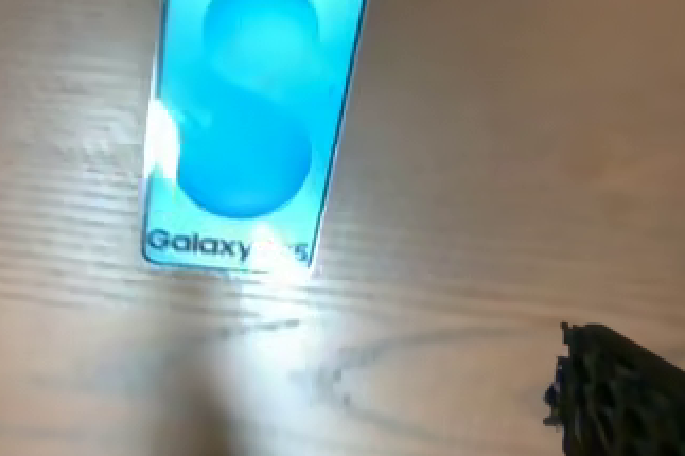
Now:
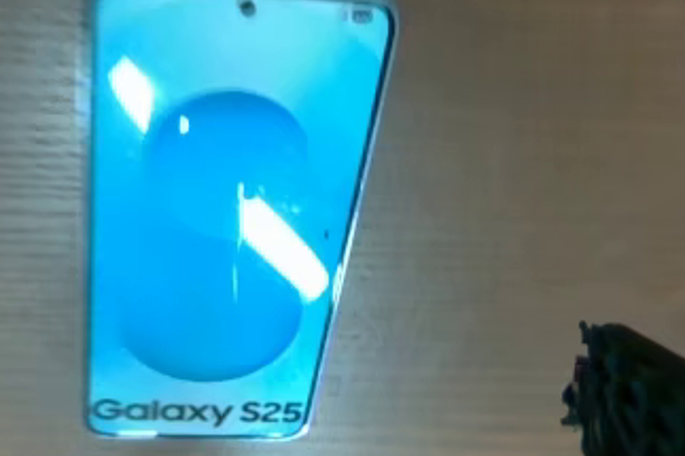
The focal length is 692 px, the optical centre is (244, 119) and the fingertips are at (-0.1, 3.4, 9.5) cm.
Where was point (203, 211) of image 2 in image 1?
[241, 72]
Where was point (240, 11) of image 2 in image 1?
out of view
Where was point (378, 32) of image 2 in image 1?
out of view
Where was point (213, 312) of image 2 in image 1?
[244, 156]
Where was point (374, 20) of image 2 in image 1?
out of view
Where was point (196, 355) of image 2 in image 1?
[229, 194]
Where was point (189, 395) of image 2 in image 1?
[222, 230]
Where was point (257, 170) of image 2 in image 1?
[280, 41]
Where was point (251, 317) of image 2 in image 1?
[272, 161]
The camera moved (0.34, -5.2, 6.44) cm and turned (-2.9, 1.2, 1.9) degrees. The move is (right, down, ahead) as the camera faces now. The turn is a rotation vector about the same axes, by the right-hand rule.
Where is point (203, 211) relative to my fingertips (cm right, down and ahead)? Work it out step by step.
In image 1: (241, 72)
Lens distortion: small
Without the rotation = (241, 72) rotated by (2.9, -1.2, -1.9) degrees = (224, 37)
Shift in y = 37 - 211 = -174 px
Pixels from centre = 37 - 119 = -82 px
Depth = (focal length · move down - pixels from centre · move ahead) / shift = (692 · (-5.2) - (-82) · 6.44) / (-174) = (-3598.4 - (-528.08)) / (-174) = -3070.32 / (-174) = 17.6 cm
Right of the camera = (x - centre x) · depth / focal length = (203 - 244) · 17.6 / 692 = -1.0 cm
Down from the camera = (y - centre y) · depth / focal length = (211 - 119) · 17.6 / 692 = 2.3 cm
Offset = (right, down, depth) - fingertips = (-1.0, 2.3, 17.6) - (-0.1, 3.4, 9.5) = (-0.9, -1.1, 8.1) cm
Between the fingers? no
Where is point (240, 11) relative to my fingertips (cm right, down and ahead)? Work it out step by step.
In image 1: out of view, so can't triangulate
Depth ≈ 15.2 cm
Right of the camera = (x - centre x) · depth / focal length = (240 - 244) · 15.2 / 692 = -0.1 cm
Down from the camera = (y - centre y) · depth / focal length = (11 - 119) · 15.2 / 692 = -2.4 cm
Offset = (right, down, depth) - fingertips = (-0.1, -2.4, 15.2) - (-0.1, 3.4, 9.5) = (0.0, -5.8, 5.7) cm
Between the fingers? no
